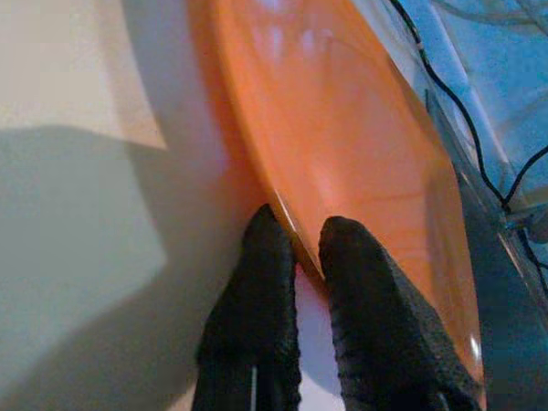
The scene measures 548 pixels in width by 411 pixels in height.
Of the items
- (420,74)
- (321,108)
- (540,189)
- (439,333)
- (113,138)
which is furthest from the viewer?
(540,189)

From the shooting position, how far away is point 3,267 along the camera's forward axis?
6.5cm

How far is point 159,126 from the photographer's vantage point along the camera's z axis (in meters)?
0.095

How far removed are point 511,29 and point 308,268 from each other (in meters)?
0.472

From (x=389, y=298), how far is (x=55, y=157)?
0.237 ft

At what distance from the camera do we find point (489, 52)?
43.8cm

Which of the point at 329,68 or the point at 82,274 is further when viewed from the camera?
the point at 329,68

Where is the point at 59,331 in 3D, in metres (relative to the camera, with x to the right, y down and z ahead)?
(-0.039, 0.023, 0.068)

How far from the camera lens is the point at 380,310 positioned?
0.065m

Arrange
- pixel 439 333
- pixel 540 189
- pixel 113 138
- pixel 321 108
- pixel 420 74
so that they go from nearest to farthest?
pixel 439 333 → pixel 113 138 → pixel 321 108 → pixel 420 74 → pixel 540 189

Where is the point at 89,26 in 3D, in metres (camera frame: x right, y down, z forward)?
(-0.045, -0.044, 0.089)

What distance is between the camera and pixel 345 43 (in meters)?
0.195

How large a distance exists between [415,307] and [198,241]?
52mm

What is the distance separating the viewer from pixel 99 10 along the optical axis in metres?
0.093

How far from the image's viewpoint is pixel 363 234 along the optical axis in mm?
84

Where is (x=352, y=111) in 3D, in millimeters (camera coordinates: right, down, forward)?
(40, -47, 184)

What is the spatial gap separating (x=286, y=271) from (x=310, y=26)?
140 millimetres

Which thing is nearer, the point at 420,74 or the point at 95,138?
the point at 95,138

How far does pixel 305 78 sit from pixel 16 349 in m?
0.136

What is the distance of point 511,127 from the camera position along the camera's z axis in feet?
1.590

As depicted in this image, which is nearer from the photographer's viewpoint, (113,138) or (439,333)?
(439,333)

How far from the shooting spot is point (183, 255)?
0.291ft

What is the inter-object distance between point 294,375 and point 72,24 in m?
0.092
